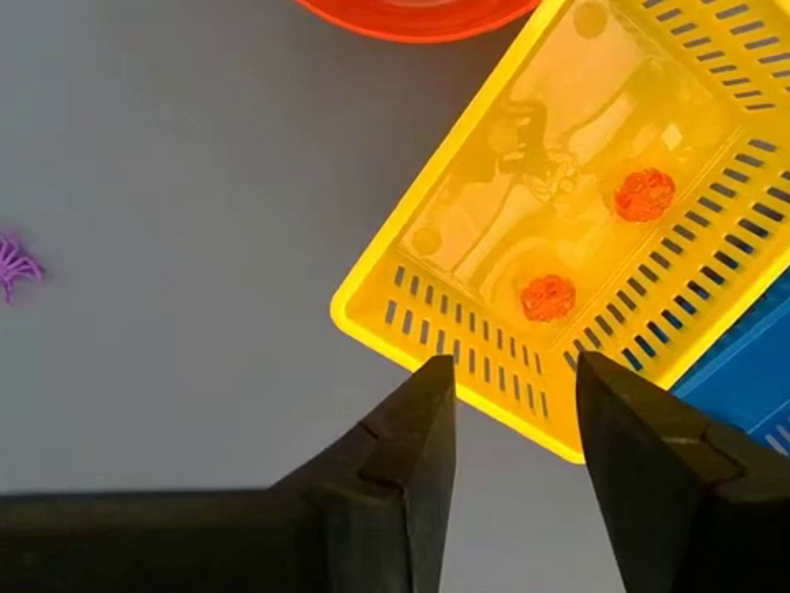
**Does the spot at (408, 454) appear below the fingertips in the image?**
yes

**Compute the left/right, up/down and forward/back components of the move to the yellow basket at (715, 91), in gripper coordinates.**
right 8.5 cm / up 5.8 cm / forward 11.8 cm

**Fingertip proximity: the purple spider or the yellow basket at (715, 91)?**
yellow basket

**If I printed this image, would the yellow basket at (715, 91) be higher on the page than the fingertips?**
yes

